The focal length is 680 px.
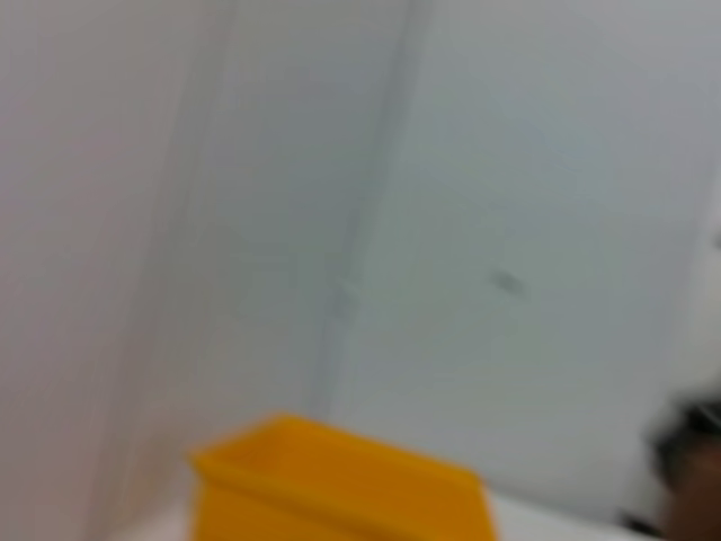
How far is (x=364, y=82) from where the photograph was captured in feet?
2.516

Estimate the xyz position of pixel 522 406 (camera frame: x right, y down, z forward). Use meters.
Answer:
(0.212, 0.167, 0.865)

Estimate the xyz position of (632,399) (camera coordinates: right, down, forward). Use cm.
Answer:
(33.4, 15.1, 82.8)

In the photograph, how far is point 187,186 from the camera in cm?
52.2

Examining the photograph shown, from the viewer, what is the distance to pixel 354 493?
584 mm

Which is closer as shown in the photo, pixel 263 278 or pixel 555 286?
pixel 263 278

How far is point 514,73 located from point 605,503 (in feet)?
1.765

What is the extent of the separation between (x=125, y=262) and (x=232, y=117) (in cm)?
15.1

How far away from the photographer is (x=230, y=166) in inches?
22.34

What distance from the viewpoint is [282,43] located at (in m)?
0.591

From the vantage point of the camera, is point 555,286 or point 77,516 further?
point 555,286

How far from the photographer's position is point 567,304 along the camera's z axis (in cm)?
84.8

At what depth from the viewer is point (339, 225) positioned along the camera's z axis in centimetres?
80.8

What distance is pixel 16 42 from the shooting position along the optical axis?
14.46 inches

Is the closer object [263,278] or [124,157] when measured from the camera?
[124,157]

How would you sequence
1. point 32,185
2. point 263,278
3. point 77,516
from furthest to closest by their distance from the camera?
point 263,278
point 77,516
point 32,185

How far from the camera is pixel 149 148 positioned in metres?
0.474

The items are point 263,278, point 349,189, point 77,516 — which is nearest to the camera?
point 77,516

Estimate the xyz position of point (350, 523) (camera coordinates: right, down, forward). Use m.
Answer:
(-0.001, 0.164, 0.452)

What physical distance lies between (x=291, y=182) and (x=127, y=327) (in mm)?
236

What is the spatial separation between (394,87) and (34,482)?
0.605 meters

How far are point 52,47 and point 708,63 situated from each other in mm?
723

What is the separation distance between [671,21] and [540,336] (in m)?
0.401
